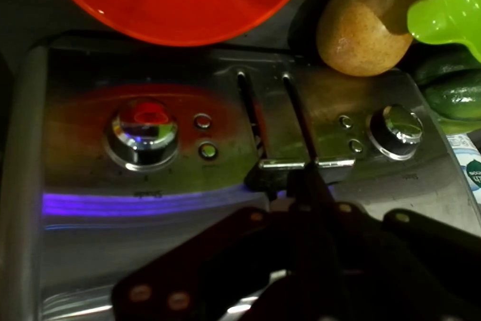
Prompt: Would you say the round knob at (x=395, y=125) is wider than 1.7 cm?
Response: Yes

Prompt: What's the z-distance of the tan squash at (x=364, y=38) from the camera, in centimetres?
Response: Depth: 21.6 cm.

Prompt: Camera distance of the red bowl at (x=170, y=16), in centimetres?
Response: 19.4 cm, roughly.

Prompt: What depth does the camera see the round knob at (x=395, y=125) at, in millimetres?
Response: That's 222 mm.

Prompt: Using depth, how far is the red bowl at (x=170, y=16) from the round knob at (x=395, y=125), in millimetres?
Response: Approximately 152 mm.

